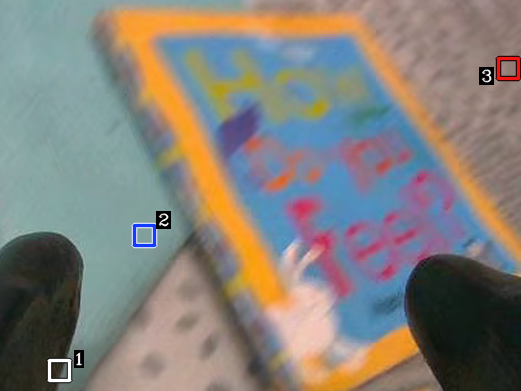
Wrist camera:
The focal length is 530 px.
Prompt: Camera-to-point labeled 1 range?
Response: About 87mm.

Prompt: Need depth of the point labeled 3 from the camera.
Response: About 393mm.

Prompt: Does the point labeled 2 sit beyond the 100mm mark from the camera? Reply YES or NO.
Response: YES.

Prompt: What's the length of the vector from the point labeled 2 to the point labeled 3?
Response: About 315mm.

